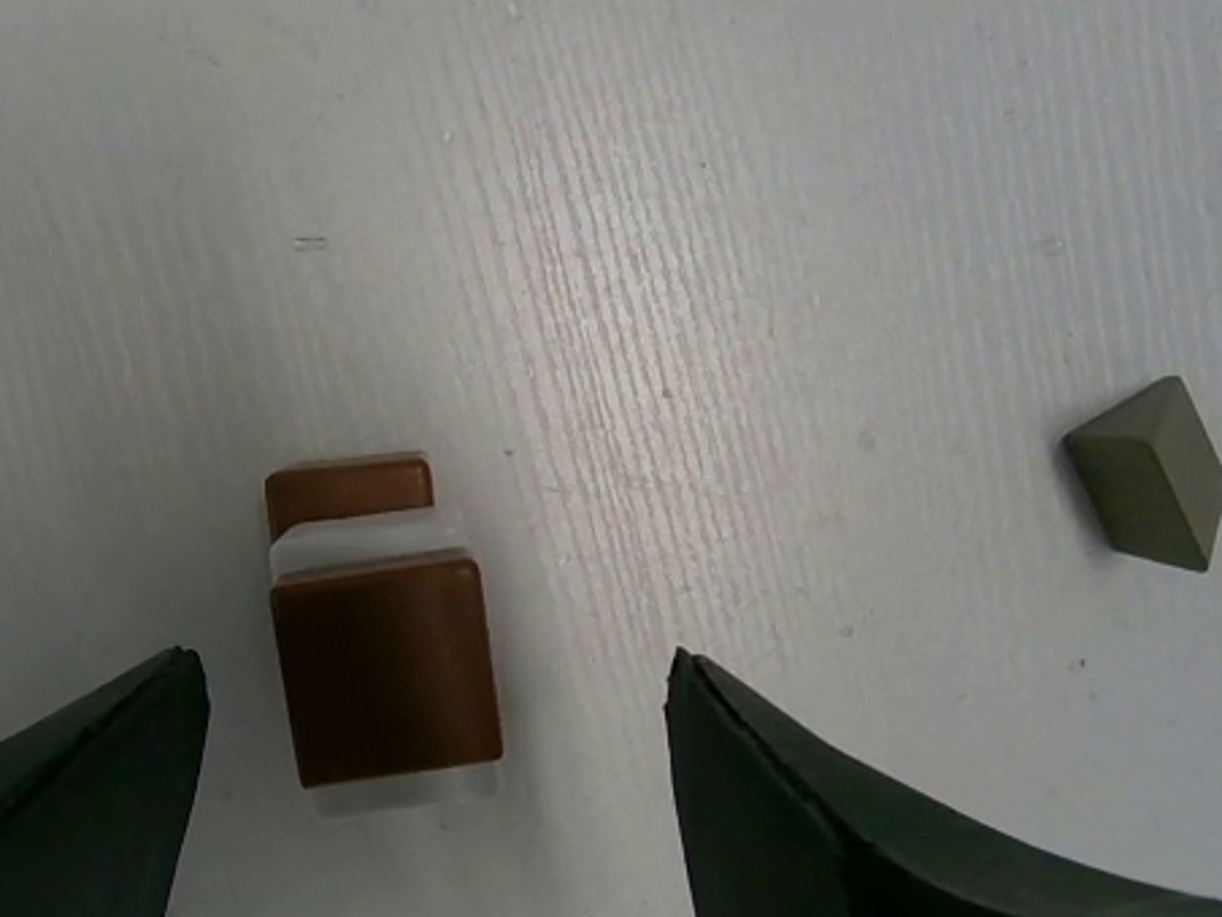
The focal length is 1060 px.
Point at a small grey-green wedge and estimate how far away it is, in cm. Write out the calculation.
Location: (1150, 472)
Edges: (1118, 405), (1197, 571)
Size in the image = √((1197 − 1118)² + (571 − 405)²) = 184 px
Actual size ≈ 3.7 cm
Depth = focal length × actual size / size in the image = 1060 × 3.7 / 184 = 21.3 cm
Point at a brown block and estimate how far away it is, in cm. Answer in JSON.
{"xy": [387, 666], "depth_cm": 14.7}
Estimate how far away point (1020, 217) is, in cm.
21.7
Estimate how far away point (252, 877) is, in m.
0.229
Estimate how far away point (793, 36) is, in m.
0.210
